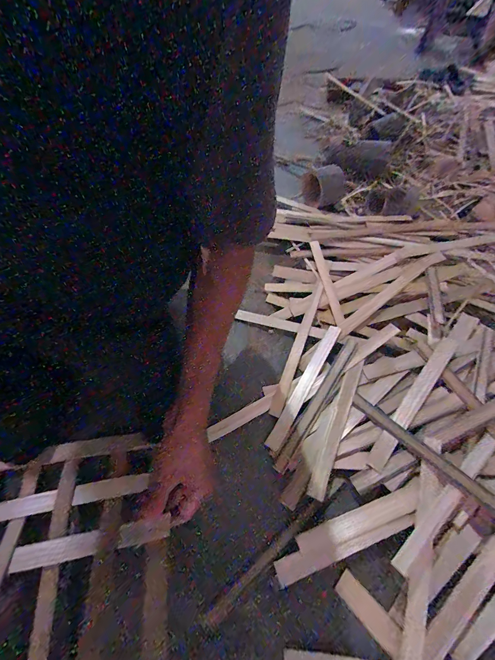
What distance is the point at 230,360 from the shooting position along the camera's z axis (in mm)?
462

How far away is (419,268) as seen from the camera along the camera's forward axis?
1.831 feet

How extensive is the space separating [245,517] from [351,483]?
0.464ft

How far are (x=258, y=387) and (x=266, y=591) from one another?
24.0 cm

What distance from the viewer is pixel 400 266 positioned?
0.568 metres

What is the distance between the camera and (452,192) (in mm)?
505

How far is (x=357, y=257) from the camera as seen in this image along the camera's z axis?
606mm

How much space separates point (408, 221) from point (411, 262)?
0.425 ft

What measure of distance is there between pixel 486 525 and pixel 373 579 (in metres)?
0.143

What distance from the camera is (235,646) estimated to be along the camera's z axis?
291mm

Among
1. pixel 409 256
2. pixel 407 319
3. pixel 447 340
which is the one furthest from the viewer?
pixel 409 256

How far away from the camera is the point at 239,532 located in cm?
34.7

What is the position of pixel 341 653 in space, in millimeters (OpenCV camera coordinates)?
(97, 336, 298)

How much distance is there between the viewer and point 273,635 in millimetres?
300

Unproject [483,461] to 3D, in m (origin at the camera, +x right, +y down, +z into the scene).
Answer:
(0.294, 0.163, 0.358)

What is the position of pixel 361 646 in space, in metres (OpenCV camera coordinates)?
(0.120, 0.332, 0.302)

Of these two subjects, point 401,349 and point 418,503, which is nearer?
point 418,503

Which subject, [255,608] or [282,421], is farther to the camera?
[282,421]

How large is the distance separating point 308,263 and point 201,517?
46.4 cm

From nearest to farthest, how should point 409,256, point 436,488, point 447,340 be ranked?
point 436,488 < point 447,340 < point 409,256

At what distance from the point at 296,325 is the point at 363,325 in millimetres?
118

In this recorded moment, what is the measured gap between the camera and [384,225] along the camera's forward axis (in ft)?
2.043

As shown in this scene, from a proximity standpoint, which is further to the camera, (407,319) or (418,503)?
(407,319)
